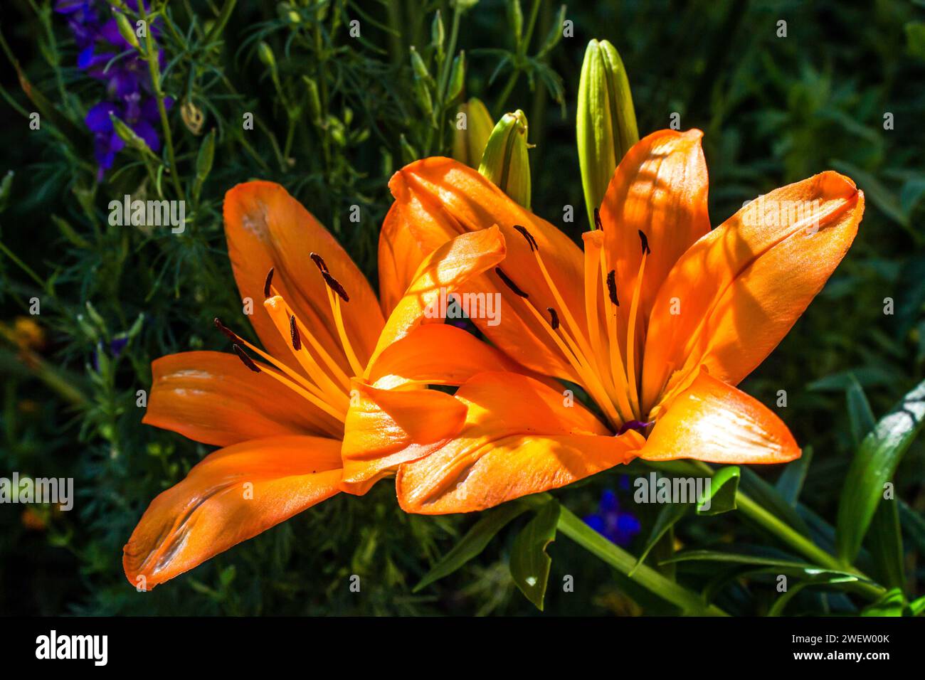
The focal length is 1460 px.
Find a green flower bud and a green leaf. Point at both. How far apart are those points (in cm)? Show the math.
Green flower bud: at (602, 119), depth ≈ 47.8 cm
Green leaf: at (760, 562), depth ≈ 48.6 cm
Gap in the image plane ≈ 15.6 cm
Depth gap = 48.6 - 47.8 = 0.8 cm
Straight-line distance = sqrt(gap in the image plane^2 + depth gap^2) = sqrt(15.6^2 + 0.8^2) = 15.6 cm
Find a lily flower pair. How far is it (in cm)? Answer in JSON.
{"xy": [511, 391], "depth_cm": 45.5}
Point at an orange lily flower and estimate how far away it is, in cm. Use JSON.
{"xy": [620, 322], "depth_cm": 48.5}
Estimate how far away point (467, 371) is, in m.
0.459
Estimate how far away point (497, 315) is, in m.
0.472
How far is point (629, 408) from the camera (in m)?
0.481
